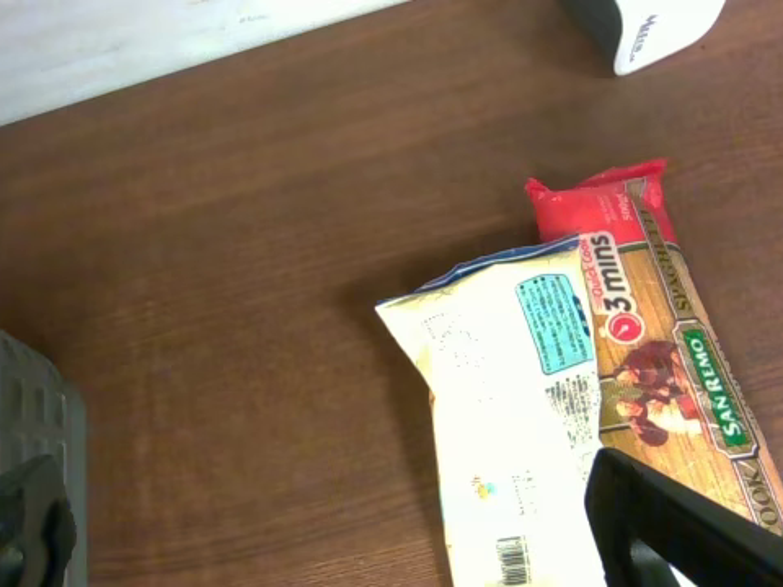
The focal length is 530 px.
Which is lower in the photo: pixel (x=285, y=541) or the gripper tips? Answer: Pixel (x=285, y=541) is lower in the photo.
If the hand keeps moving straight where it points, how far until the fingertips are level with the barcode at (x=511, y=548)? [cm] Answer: 13.8cm ahead.
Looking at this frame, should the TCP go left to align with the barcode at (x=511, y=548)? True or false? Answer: false
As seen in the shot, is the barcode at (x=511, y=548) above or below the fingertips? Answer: In the shot, the barcode at (x=511, y=548) is below the fingertips.
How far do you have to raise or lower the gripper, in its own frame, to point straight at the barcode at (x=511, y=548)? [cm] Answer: Move the gripper 19.3cm down.
